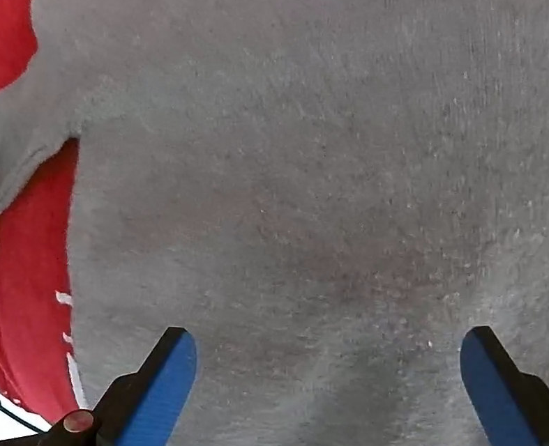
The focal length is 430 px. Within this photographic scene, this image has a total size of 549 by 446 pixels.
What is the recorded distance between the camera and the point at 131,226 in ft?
0.678

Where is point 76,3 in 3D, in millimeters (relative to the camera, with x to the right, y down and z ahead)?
(-140, -148, 245)

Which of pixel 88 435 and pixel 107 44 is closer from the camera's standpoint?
pixel 88 435

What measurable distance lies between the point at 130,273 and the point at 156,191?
4.3 cm

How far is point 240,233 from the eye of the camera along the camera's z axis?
180 mm

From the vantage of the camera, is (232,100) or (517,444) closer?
(517,444)

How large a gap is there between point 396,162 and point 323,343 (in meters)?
0.075

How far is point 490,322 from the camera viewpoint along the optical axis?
135 millimetres

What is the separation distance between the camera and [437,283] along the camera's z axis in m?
0.144

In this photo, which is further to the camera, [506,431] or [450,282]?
[450,282]

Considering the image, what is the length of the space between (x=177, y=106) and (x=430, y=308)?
0.477ft

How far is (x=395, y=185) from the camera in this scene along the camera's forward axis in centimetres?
15.5

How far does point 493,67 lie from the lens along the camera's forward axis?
0.467 ft

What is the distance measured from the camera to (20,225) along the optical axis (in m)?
0.285

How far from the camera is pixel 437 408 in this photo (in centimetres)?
14.0

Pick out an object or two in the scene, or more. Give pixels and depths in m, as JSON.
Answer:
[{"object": "grey sweater", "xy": [442, 95], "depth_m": 0.150}]

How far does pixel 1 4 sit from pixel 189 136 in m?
0.366

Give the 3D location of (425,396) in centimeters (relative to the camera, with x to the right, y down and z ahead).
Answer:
(5.4, 6.5, 14.2)
